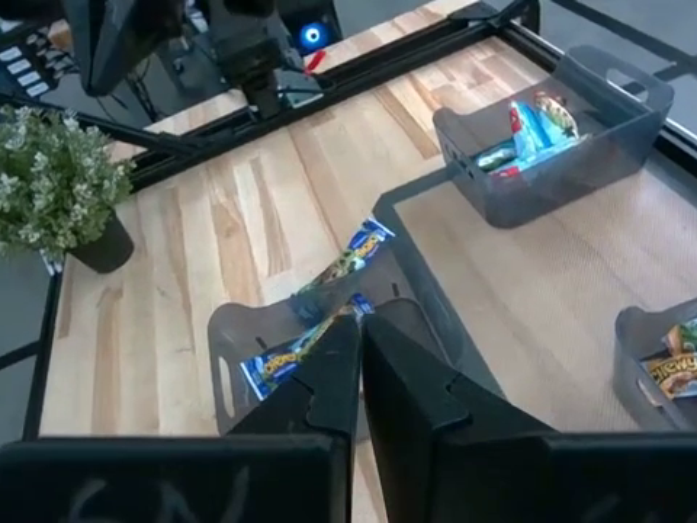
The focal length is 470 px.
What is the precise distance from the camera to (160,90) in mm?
2575

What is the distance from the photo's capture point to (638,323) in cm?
34.2

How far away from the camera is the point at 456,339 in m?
0.432

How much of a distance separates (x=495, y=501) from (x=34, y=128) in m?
0.594

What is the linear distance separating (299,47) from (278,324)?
180.3cm

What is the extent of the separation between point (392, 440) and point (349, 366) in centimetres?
1.5

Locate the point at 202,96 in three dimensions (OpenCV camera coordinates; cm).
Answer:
(-79.4, -89.5, 251.0)

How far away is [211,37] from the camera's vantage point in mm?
609

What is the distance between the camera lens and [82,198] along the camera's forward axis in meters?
0.488

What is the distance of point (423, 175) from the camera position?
1.899 feet

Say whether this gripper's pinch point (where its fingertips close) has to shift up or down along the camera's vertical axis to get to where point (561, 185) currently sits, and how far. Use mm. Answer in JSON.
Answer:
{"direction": "up", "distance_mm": 92}

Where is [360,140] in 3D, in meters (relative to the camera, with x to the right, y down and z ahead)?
(0.016, -0.168, 0.655)

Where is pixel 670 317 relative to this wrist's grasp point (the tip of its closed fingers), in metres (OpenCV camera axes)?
(0.225, 0.022, 0.239)

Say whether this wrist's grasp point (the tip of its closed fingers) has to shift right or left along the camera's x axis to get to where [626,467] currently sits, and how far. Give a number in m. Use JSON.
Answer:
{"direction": "right", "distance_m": 0.016}

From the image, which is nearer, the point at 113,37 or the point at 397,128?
the point at 113,37

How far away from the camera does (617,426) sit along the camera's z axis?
359 millimetres

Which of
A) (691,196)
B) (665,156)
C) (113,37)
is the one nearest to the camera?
(113,37)

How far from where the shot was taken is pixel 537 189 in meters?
0.464

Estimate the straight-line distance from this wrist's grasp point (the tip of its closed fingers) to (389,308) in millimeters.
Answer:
360

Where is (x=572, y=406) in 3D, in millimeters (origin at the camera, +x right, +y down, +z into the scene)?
(173, 112, 375)

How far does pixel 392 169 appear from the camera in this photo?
60.1 centimetres

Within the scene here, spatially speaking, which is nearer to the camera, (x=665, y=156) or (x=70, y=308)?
(x=665, y=156)

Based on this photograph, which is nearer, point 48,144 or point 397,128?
point 48,144

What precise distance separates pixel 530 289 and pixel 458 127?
0.662 feet

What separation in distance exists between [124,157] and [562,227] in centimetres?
69.9

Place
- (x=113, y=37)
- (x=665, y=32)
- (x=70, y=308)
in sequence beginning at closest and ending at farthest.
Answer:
(x=113, y=37), (x=70, y=308), (x=665, y=32)

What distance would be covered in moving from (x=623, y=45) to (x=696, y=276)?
77.25 inches
